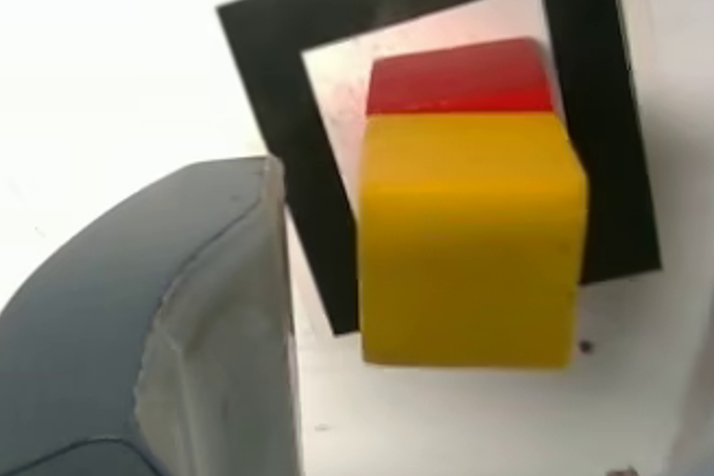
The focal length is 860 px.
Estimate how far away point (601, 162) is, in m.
0.228
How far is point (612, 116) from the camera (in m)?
0.222
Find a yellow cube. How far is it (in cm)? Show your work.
Location: (470, 199)
Opposite edges: (359, 240), (581, 240)
Size in the image = 581 - 359 = 222 px
True size ~ 4.1 cm
Distance from the camera = focal length * true size / size in the image = 860 * 4.1 / 222 = 15.9 cm
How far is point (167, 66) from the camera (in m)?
0.233
